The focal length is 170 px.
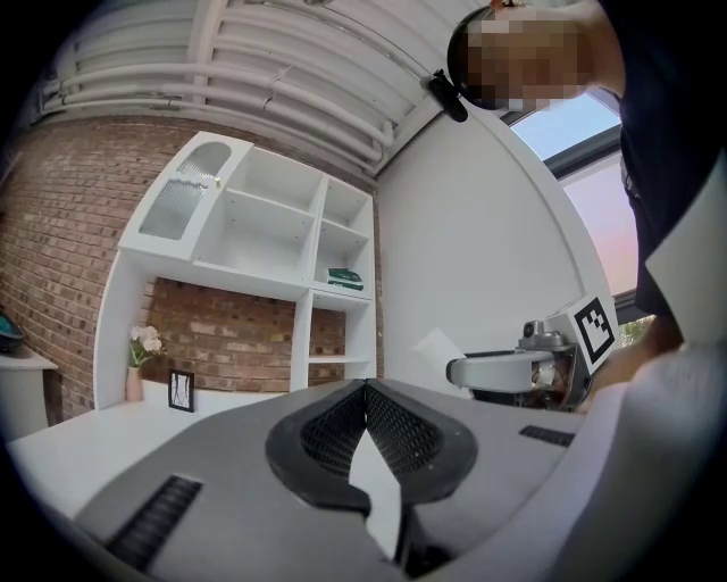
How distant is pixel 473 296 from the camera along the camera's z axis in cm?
72.2

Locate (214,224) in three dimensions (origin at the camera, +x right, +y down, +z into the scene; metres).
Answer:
(-0.596, -0.257, 0.518)

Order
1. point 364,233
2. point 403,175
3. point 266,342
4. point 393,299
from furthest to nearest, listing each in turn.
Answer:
1. point 403,175
2. point 393,299
3. point 364,233
4. point 266,342

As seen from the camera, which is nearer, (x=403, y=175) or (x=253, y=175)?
(x=253, y=175)

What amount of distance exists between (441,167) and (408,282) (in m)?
0.834

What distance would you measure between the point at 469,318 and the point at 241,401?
1.058 m

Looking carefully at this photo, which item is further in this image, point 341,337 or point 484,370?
point 341,337

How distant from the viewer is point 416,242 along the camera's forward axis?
3.512 feet

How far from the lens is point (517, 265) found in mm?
574

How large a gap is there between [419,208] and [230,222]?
113.2 centimetres

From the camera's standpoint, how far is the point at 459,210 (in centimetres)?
83.8

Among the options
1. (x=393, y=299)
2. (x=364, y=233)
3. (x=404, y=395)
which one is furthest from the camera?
(x=393, y=299)

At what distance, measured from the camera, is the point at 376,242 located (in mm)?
1384

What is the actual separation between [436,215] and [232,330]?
1.277 m

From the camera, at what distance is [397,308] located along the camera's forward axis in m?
1.113

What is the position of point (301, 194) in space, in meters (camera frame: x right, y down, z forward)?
(-0.396, -0.583, 0.935)

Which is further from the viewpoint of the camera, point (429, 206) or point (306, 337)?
point (429, 206)

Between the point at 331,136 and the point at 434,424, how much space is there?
1.666 m

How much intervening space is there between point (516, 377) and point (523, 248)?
73.9 centimetres

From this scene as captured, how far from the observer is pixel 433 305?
895 millimetres

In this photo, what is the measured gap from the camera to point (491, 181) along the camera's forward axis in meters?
0.688

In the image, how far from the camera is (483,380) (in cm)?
12.3

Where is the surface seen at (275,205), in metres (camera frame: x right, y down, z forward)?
(-0.382, -0.358, 0.629)
